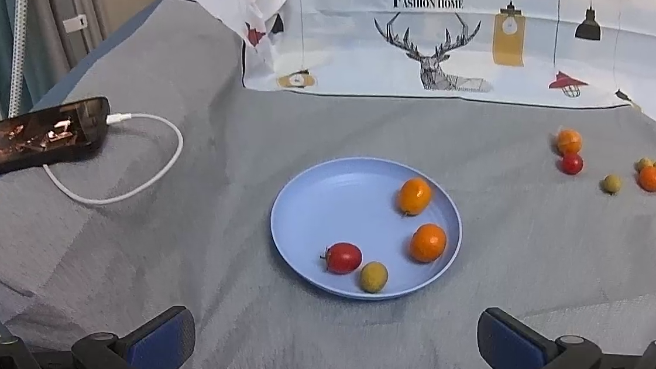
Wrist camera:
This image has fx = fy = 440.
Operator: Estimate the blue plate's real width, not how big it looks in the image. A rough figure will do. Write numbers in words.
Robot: twenty centimetres
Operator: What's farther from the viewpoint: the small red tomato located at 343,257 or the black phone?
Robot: the small red tomato
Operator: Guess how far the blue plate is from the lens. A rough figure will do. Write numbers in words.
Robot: forty-nine centimetres
